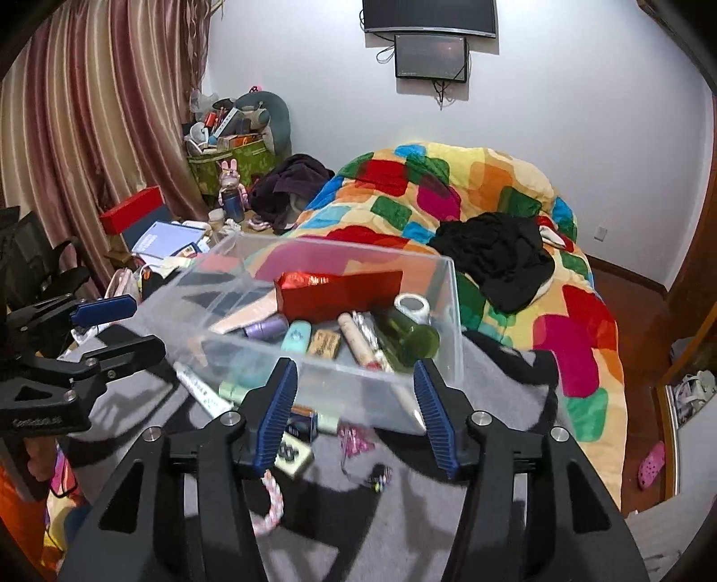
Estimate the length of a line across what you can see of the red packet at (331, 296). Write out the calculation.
Physical size ≈ 12.6 cm
Opposite edges: (277, 297), (396, 296)
Size in the image = sqrt((396 - 277)^2 + (297 - 296)^2) = 119 px
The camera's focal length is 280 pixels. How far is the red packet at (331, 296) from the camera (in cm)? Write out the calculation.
Depth = focal length * physical size / size in the image = 280 * 12.6 / 119 = 29.6 cm
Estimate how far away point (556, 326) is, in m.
0.41
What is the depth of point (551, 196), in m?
0.67
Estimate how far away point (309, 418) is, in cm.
18.2
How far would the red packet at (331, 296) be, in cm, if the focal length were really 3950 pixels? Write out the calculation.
Depth = focal length * physical size / size in the image = 3950 * 12.6 / 119 = 418.2 cm
